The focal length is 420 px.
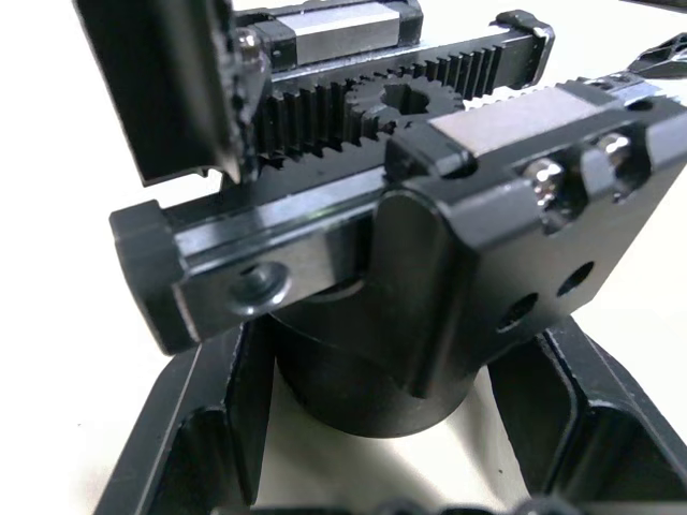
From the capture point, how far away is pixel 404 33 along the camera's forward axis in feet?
0.217

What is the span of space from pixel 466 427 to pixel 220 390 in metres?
0.053

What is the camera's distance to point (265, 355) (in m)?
0.076

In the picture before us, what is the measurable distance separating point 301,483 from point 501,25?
9.5 cm

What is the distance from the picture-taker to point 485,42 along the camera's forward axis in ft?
0.232

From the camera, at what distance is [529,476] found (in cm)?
6.9

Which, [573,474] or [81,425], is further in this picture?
[81,425]

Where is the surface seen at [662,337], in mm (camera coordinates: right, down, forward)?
(80, 21, 100)

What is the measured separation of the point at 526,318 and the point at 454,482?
44 millimetres

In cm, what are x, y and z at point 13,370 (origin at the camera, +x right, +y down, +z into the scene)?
(-7.4, 2.7, 9.4)

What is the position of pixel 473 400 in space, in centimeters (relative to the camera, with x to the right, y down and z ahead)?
(2.8, 3.1, 8.7)

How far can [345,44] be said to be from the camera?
0.205 ft

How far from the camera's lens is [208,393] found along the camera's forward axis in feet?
0.197

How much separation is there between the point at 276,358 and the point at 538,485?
0.167 ft

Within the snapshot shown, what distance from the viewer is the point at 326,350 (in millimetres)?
68

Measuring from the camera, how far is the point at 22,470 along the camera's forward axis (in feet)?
0.258

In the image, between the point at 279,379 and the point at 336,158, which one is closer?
the point at 336,158

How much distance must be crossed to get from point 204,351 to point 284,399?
26 millimetres

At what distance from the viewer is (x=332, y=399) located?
0.240 feet
